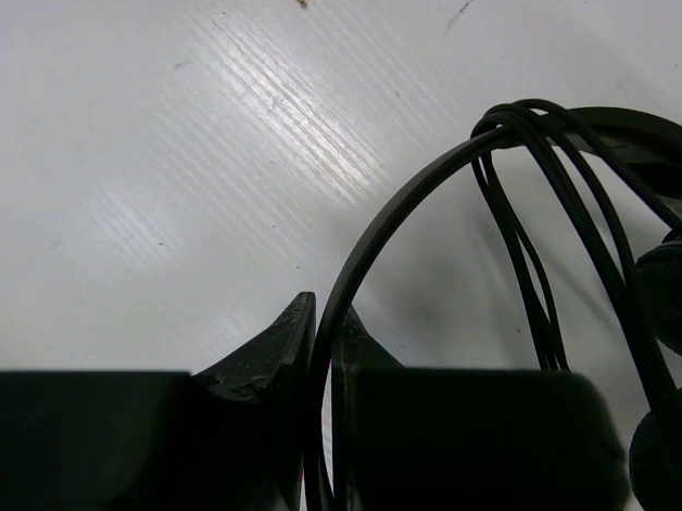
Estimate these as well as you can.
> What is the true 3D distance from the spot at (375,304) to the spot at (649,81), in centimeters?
Approximately 16.1cm.
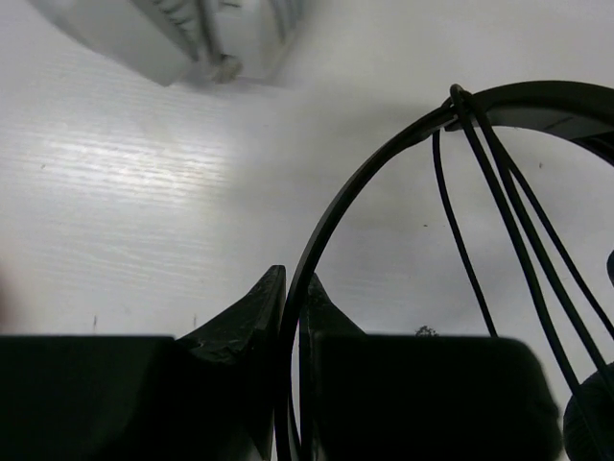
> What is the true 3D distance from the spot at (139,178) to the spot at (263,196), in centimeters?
Approximately 7.7cm.
